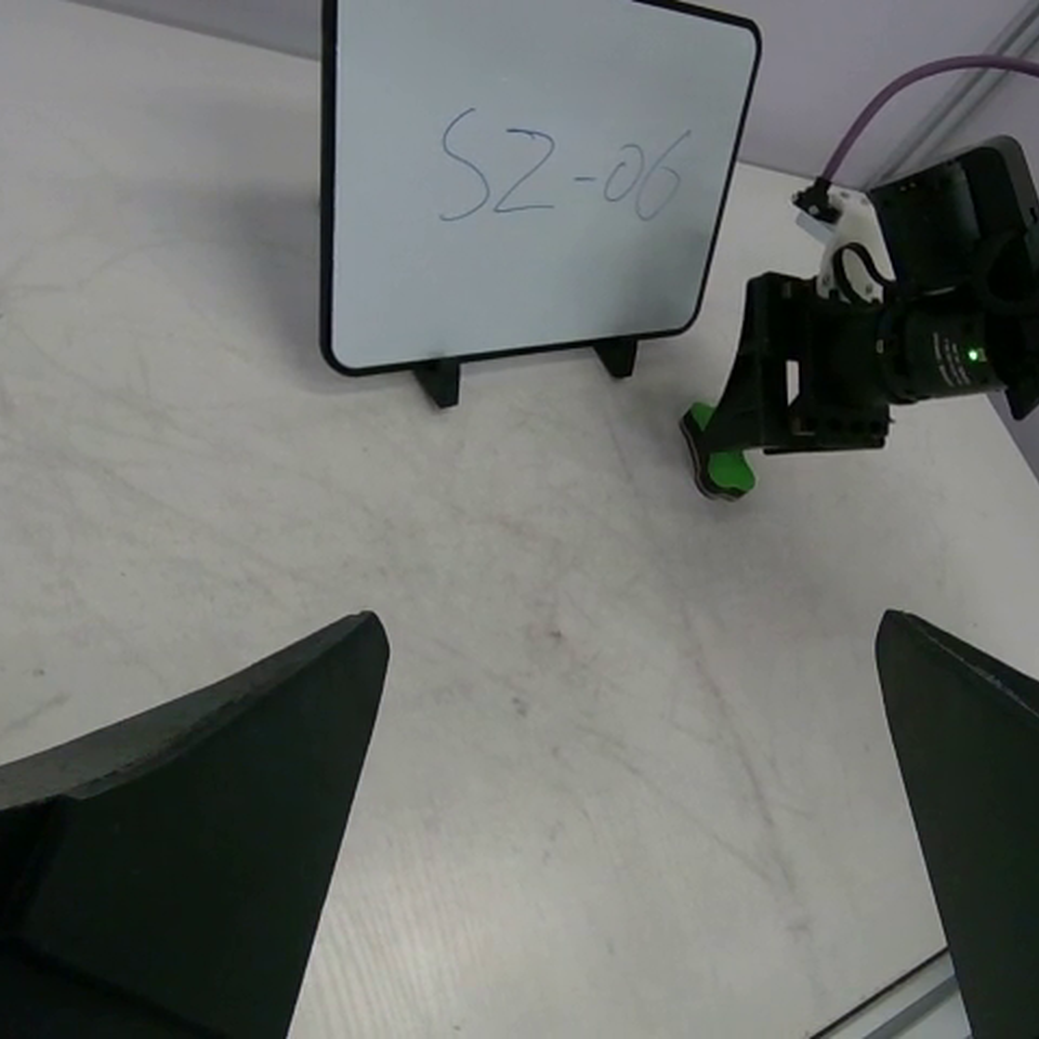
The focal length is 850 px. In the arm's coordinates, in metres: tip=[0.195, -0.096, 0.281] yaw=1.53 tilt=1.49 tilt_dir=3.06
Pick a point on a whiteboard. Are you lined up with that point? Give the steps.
Whiteboard: pixel (529, 156)
Where the gripper would land if lowered vertically: (311, 899)
Offset right in the picture ≈ 0.016 m
Offset up in the picture ≈ 0.368 m
Picture right, in the arm's axes = (cos(yaw), sin(yaw)) = (cos(1.53), sin(1.53)) = (0.041, 0.999)
Picture up, in the arm's axes = (-sin(yaw), cos(yaw)) = (-0.999, 0.041)
Move = offset right × picture right + offset up × picture up = 0.016 × (0.041, 0.999) + 0.368 × (-0.999, 0.041) = (-0.367, 0.031) m
New position = tip + move = (0.195, -0.096) + (-0.367, 0.031) = (-0.172, -0.065) m
Distance to move = √((-0.367)² + 0.031²) = 0.368 m
Lined up (within 0.02 m)? 0.368 ≥ 0.02, so no
